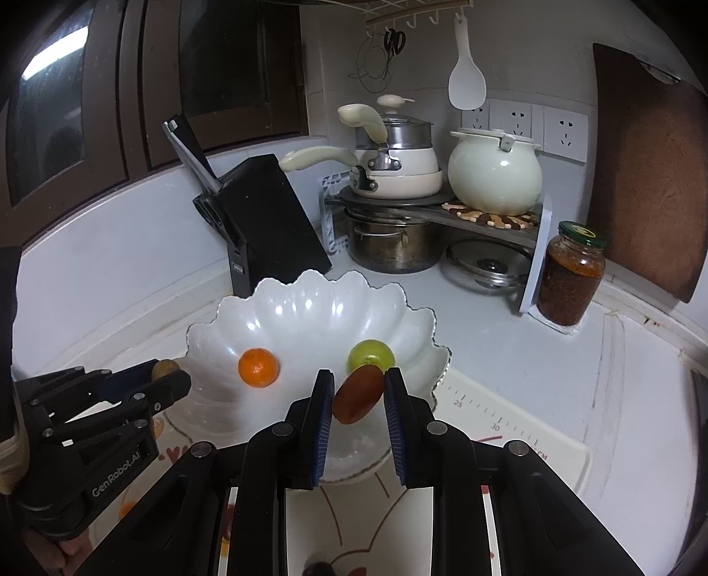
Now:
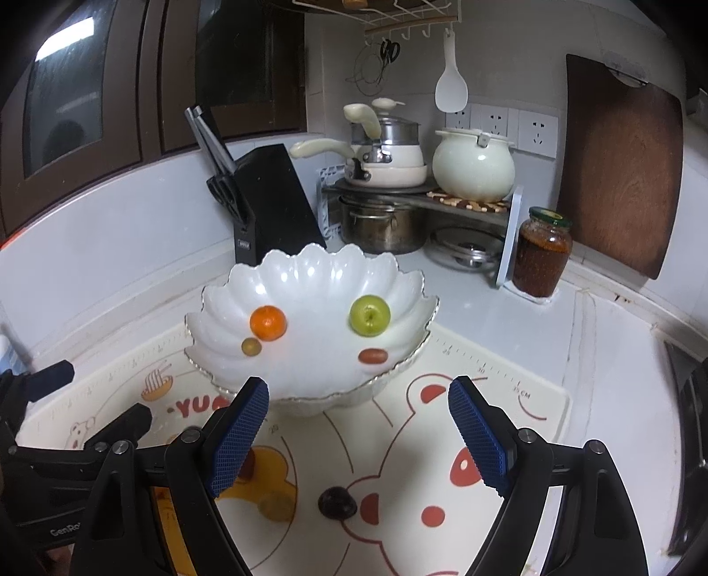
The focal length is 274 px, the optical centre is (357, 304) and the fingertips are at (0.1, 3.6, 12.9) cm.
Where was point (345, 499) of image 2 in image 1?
[328, 573]
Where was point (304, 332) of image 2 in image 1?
[299, 375]
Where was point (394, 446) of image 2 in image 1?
[388, 519]
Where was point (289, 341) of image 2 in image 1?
[282, 387]
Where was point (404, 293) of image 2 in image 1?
[412, 336]
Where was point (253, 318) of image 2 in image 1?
[241, 364]
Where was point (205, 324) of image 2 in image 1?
[191, 370]
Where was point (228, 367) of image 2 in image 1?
[211, 421]
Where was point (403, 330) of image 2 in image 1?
[409, 379]
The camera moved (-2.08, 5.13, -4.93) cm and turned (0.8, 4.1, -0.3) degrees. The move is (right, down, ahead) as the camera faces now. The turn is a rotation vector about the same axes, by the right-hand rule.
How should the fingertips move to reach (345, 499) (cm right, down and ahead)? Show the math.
Same point in image 1: (328, 573)
Lens distortion: too large to triangulate
Depth by eye: about 16.4 cm
Right of the camera: about -0.9 cm
Down from the camera: about 14.2 cm
From the fingertips = (right, down, depth) - fingertips = (-0.9, 14.2, 16.4) - (0.1, 3.6, 12.9) = (-1.0, 10.6, 3.5) cm
Between the fingers? no
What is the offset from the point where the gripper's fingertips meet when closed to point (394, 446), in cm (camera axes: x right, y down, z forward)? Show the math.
Same point in image 1: (388, 519)
Lens distortion: too large to triangulate
Depth by eye: about 22.2 cm
Right of the camera: about 3.3 cm
Down from the camera: about 12.8 cm
From the fingertips = (right, down, depth) - fingertips = (3.3, 12.8, 22.2) - (0.1, 3.6, 12.9) = (3.2, 9.2, 9.3) cm
Between the fingers? no
